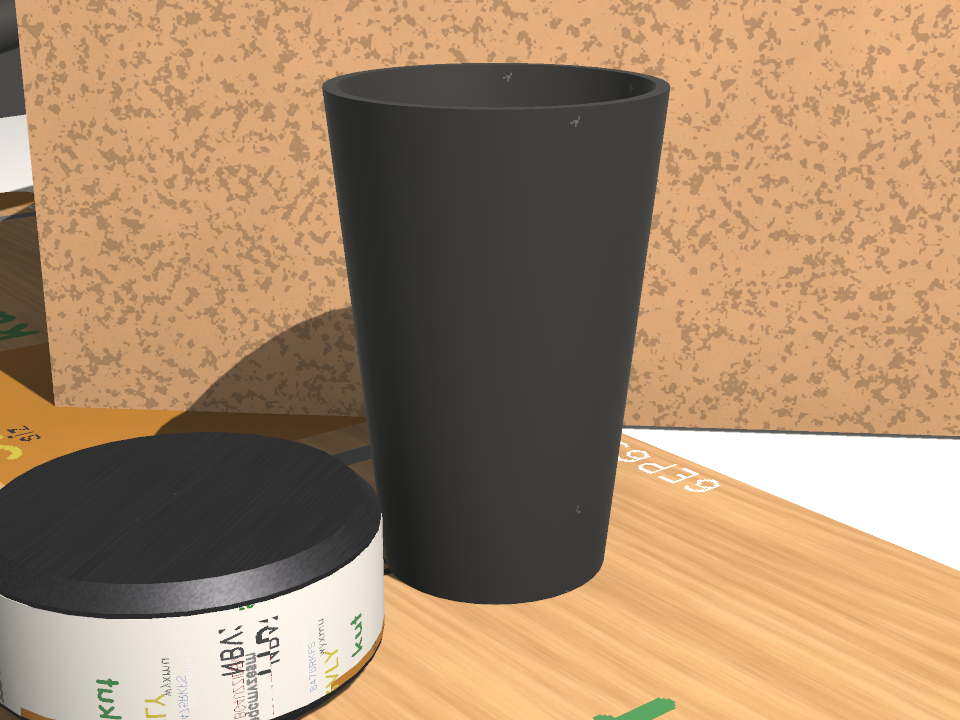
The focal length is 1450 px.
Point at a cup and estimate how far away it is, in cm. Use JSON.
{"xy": [495, 308], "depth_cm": 30.1}
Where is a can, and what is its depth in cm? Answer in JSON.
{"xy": [187, 580], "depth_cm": 26.6}
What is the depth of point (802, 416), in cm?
43.4
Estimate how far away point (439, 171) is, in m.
0.291
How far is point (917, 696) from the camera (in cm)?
29.4
